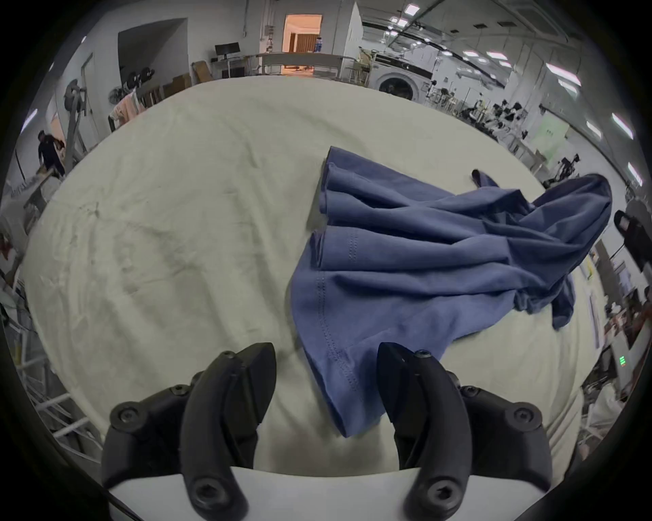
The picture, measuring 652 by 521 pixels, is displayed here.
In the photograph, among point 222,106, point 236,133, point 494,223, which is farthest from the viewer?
point 222,106

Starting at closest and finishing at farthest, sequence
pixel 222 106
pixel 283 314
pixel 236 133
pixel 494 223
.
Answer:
pixel 283 314 < pixel 494 223 < pixel 236 133 < pixel 222 106

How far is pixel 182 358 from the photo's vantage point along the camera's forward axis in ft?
0.307

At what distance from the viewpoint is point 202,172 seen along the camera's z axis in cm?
16.3

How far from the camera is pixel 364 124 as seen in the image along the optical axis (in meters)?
0.273

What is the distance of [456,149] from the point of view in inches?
12.34

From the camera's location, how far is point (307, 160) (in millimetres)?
189

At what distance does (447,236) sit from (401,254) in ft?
0.220

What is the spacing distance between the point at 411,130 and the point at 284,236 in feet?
1.197

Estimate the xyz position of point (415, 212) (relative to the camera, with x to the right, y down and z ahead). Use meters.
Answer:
(0.075, -0.041, 0.149)

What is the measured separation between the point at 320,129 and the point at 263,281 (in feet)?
0.758

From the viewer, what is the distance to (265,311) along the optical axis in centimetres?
11.7

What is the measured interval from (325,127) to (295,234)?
0.665 ft

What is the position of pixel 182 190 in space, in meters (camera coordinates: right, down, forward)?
(-0.143, -0.071, 0.148)

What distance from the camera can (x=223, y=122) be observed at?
226 millimetres

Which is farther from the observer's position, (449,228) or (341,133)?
(341,133)

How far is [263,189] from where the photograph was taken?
0.518 ft

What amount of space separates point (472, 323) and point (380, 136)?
0.281 meters

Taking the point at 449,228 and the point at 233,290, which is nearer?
the point at 233,290

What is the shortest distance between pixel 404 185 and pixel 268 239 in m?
0.146

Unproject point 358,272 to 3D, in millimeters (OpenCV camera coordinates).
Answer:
(21, 8, 126)

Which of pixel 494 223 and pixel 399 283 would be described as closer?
pixel 399 283

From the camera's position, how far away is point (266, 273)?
125mm
